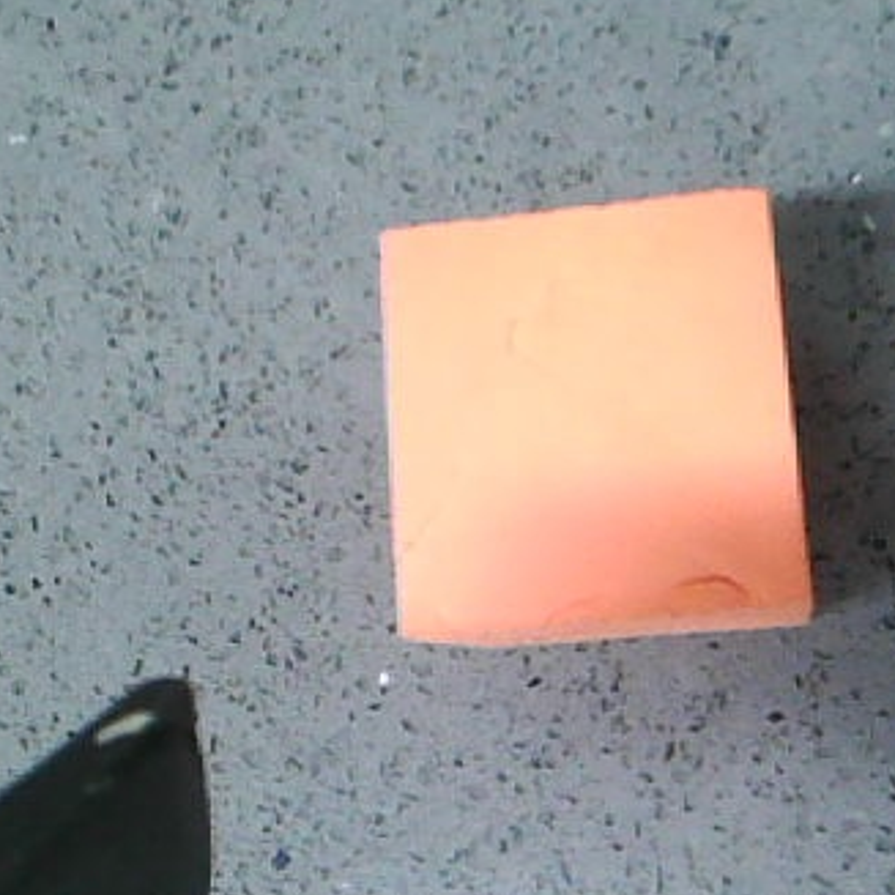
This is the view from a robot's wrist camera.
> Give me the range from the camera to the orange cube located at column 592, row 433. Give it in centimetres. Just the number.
19.7
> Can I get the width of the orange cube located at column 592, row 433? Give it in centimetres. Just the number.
5.9
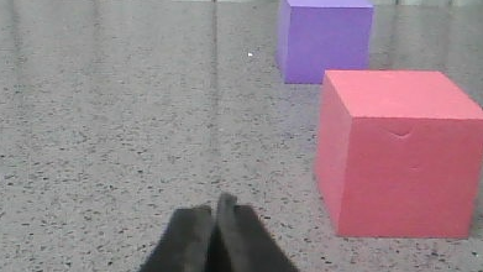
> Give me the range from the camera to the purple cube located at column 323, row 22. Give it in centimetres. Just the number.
44.5
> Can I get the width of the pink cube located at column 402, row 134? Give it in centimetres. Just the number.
7.8
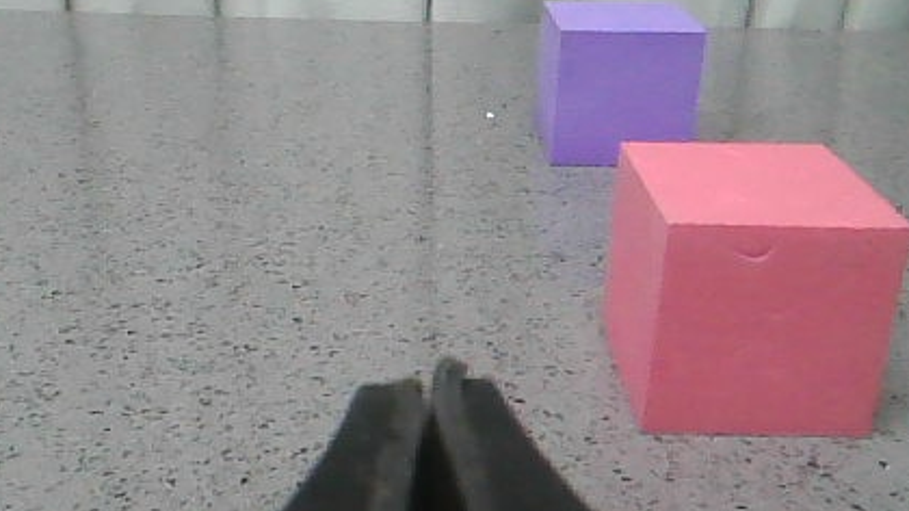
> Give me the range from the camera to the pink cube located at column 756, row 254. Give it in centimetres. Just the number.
25.8
